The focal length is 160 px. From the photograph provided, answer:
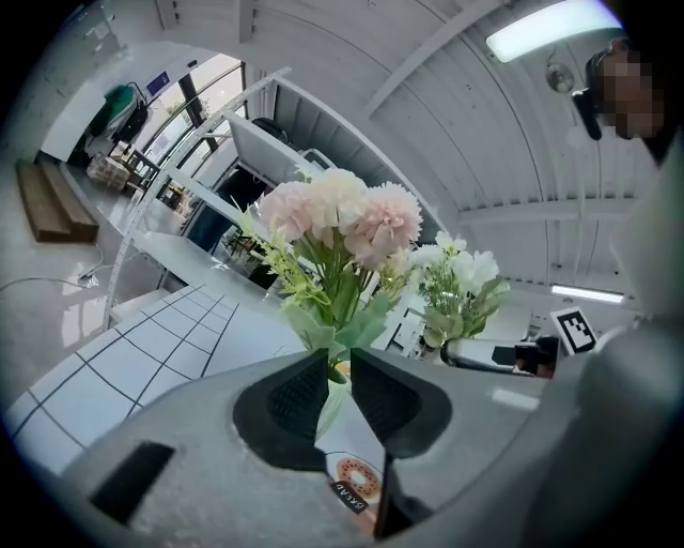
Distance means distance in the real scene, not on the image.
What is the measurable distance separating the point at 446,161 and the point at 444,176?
0.808 ft

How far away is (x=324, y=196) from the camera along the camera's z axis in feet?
0.34

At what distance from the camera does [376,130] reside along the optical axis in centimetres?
150.8

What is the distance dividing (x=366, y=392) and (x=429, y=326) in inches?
5.73

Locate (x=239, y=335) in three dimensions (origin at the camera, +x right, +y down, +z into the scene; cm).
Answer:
(-22.5, 14.2, 30.6)

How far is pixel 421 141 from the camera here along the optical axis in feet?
4.99

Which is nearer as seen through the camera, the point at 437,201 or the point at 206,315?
the point at 206,315

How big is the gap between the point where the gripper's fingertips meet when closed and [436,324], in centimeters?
13.4

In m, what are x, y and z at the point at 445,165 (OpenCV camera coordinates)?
(1.304, -1.341, 1.630)

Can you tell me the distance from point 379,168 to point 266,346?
1231 mm

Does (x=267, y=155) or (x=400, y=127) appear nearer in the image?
(x=267, y=155)

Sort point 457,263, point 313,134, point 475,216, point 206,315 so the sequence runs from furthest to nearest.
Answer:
1. point 475,216
2. point 313,134
3. point 206,315
4. point 457,263

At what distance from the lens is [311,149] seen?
901 mm

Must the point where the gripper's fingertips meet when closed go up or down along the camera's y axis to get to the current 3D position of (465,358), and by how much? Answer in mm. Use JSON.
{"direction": "down", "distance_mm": 38}

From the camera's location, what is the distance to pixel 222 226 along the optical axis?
112.8 centimetres

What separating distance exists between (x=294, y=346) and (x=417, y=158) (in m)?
2.37

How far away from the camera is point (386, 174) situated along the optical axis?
105.9 centimetres

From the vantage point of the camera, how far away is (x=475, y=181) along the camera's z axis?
1.54 m

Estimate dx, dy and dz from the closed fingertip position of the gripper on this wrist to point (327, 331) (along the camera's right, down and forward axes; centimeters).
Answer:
(-1.9, -0.9, 0.3)

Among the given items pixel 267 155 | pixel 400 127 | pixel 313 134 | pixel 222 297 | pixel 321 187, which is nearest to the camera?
pixel 321 187

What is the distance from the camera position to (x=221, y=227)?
112.5cm

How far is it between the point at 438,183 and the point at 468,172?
17.49 inches

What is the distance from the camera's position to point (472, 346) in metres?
0.14

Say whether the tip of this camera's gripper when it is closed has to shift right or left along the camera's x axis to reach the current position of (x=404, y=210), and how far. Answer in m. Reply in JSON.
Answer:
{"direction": "right", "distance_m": 0.042}

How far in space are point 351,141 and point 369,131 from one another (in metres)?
0.96

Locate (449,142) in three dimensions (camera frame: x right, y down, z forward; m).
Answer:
(1.206, -1.445, 1.334)

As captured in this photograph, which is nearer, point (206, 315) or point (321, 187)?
point (321, 187)
